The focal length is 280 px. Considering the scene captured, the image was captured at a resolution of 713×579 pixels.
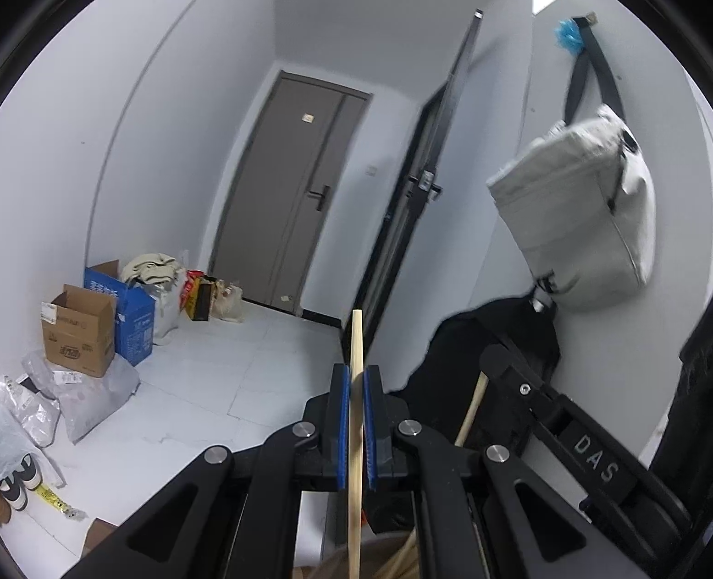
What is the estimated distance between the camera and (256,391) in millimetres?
1126

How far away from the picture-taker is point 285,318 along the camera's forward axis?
2.17 m

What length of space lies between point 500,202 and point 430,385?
285mm

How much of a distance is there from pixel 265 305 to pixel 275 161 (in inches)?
47.33

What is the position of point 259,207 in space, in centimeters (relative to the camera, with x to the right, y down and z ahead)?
(-77.3, -66.8, 211.8)

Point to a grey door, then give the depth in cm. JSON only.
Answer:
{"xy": [290, 194], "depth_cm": 212.7}

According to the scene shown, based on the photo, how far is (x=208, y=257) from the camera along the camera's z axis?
6.859ft

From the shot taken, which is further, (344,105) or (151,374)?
(344,105)

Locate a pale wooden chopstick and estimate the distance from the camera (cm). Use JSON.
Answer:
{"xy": [356, 450], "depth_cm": 10.3}

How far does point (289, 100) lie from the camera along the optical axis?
1.94 metres

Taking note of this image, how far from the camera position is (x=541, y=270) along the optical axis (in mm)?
274

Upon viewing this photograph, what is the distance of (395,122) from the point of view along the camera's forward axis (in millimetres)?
2071

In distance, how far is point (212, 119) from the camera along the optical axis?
138.0cm

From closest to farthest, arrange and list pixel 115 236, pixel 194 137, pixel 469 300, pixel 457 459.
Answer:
pixel 457 459 → pixel 469 300 → pixel 115 236 → pixel 194 137

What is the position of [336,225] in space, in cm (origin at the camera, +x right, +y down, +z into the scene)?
(-15.6, -51.0, 221.4)

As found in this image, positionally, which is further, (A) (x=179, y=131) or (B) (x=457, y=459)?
(A) (x=179, y=131)

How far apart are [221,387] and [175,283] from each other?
536 mm

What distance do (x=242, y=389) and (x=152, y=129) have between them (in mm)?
1255

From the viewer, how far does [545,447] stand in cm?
29.3

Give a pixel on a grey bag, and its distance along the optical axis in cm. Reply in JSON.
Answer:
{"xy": [583, 211], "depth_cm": 20.9}
